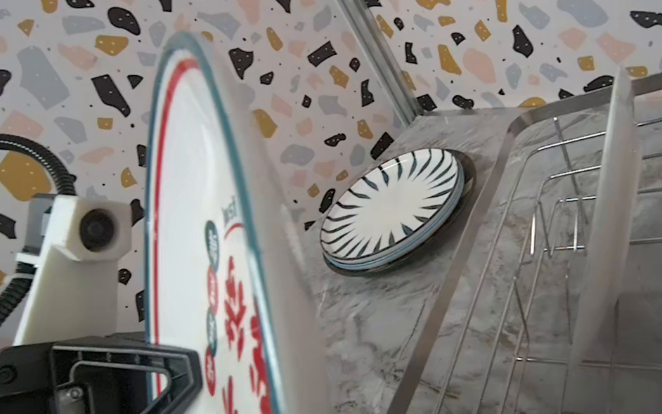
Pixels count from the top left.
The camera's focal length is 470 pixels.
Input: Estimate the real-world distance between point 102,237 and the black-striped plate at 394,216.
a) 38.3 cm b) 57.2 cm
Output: a) 38.3 cm
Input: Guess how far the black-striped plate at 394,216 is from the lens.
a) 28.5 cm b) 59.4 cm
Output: b) 59.4 cm
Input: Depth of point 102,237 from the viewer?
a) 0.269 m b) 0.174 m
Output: a) 0.269 m
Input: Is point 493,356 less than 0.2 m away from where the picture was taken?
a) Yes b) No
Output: b) No
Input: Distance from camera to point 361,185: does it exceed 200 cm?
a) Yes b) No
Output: b) No
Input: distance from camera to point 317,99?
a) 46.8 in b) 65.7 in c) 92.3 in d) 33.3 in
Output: d) 33.3 in
